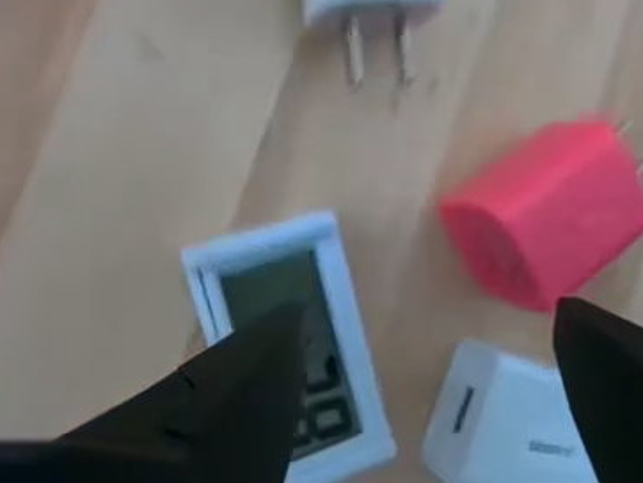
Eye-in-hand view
Toward the pink charger block @ x=553, y=210, the white adapter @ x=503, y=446 must move in the image in this vertical direction: up.
Horizontally, the white adapter falls on this side of the gripper in the photo: right
Horizontal centring requires the pink charger block @ x=553, y=210 to move toward the left.
